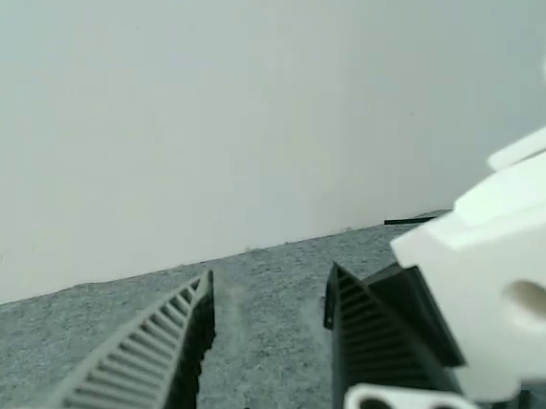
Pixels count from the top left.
the surface at (267, 272) / the surface at (376, 228) distance (centimeters) = 13.7
distance between the surface at (400, 176) and the surface at (403, 312) (centimeters) = 38.9
the surface at (267, 272) depth value (centimeters) = 43.1
the surface at (182, 224) depth estimate (centimeters) = 44.7
